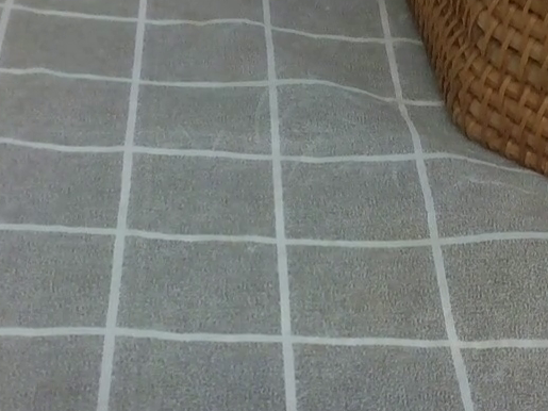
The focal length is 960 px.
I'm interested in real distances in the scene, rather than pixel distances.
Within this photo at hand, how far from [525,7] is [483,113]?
0.128 ft

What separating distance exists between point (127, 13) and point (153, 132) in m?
0.077

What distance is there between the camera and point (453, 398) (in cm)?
25.4

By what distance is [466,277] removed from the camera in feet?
0.953

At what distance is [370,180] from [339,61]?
0.072 m

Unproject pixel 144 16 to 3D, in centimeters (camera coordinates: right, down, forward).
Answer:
(-5.0, -7.3, 38.3)

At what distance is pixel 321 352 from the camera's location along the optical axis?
262 mm

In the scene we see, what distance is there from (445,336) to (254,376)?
0.058m

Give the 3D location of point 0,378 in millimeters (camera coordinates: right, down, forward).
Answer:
(-69, 44, 243)

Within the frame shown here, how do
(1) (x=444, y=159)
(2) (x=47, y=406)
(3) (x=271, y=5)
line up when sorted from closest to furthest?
(2) (x=47, y=406) < (1) (x=444, y=159) < (3) (x=271, y=5)

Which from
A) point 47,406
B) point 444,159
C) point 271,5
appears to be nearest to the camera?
point 47,406

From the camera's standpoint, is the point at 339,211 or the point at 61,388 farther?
the point at 339,211

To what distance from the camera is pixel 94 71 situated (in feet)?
1.152

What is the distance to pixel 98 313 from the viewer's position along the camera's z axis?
0.865 feet

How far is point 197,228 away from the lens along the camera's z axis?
0.294 metres

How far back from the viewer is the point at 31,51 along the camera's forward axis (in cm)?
35.6

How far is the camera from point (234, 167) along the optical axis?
12.55 inches

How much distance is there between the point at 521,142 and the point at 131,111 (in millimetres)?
134

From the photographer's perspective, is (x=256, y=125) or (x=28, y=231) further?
(x=256, y=125)

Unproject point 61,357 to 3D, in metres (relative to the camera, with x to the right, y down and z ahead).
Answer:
(-0.055, 0.040, 0.251)

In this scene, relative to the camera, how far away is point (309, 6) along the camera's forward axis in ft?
1.322

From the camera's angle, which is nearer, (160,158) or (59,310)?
(59,310)

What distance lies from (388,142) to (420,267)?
62 millimetres
